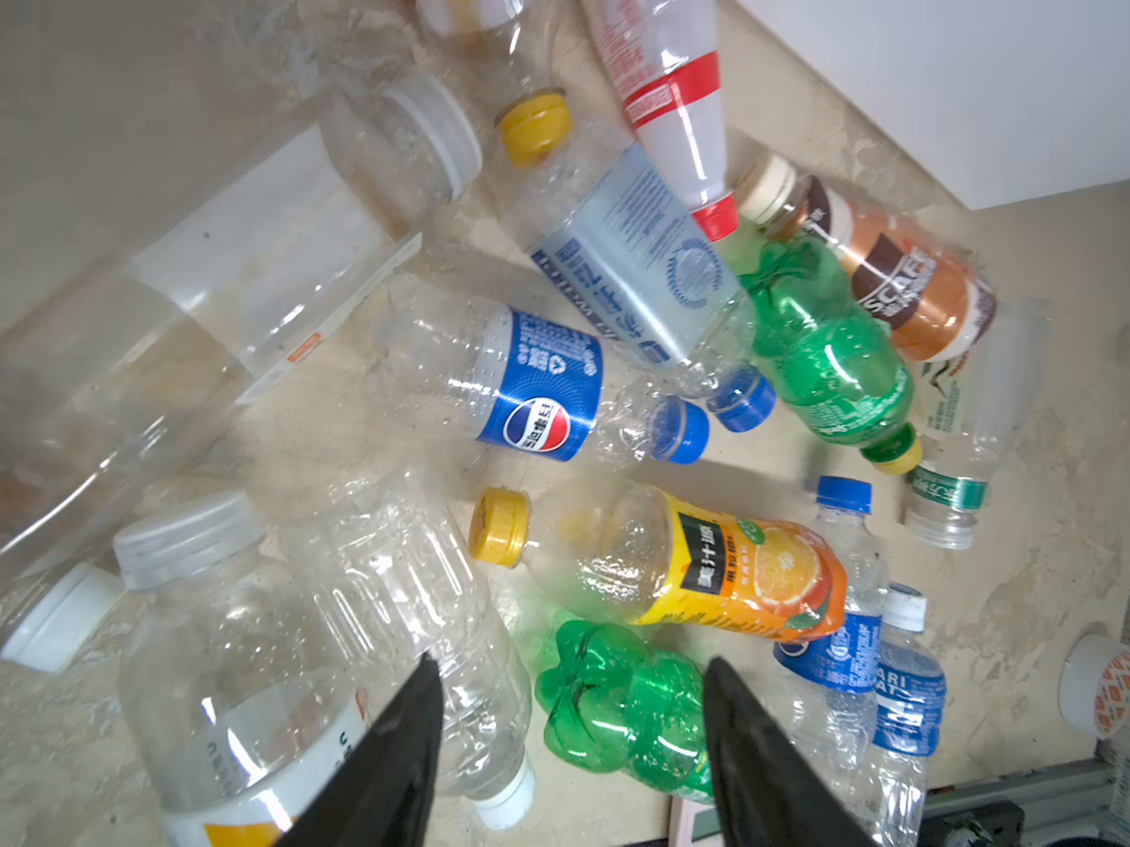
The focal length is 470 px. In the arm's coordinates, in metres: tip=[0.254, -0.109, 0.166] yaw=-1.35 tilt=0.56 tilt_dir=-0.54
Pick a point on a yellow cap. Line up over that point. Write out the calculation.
Yellow cap: pixel (501, 509)
Where the gripper would land: (457, 499)
Gap right in the picture ≈ 0.012 m
Gap up in the picture ≈ 0.004 m
Picture right, in the arm's axes = (cos(yaw), sin(yaw)) = (cos(-1.35), sin(-1.35)) = (0.219, -0.976)
Picture up, in the arm's axes = (-sin(yaw), cos(yaw)) = (0.976, 0.219)
Move = gap right · picture right + gap up · picture up = 0.012 · (0.219, -0.976) + 0.004 · (0.976, 0.219) = (0.007, -0.011) m
Target = tip + move = (0.254, -0.109) + (0.007, -0.011) = (0.261, -0.120) m
Length of the move = √(0.007² + (-0.011)²) = 0.013 m
Lined up before moving (within 0.02 m)? 0.013 < 0.02, so yes
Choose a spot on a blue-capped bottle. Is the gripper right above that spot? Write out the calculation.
Blue-capped bottle: pixel (482, 372)
Where the gripper would land: (457, 499)
Gap right in the picture ≈ 0.001 m
Gap up in the picture ≈ 0.058 m
Picture right, in the arm's axes = (cos(yaw), sin(yaw)) = (cos(-1.35), sin(-1.35)) = (0.219, -0.976)
Picture up, in the arm's axes = (-sin(yaw), cos(yaw)) = (0.976, 0.219)
Move = gap right · picture right + gap up · picture up = 0.001 · (0.219, -0.976) + 0.058 · (0.976, 0.219) = (0.057, 0.012) m
Target = tip + move = (0.254, -0.109) + (0.057, 0.012) = (0.311, -0.097) m
Length of the move = √(0.057² + 0.012²) = 0.058 m
Lined up (within 0.02 m)? 0.058 ≥ 0.02, so no
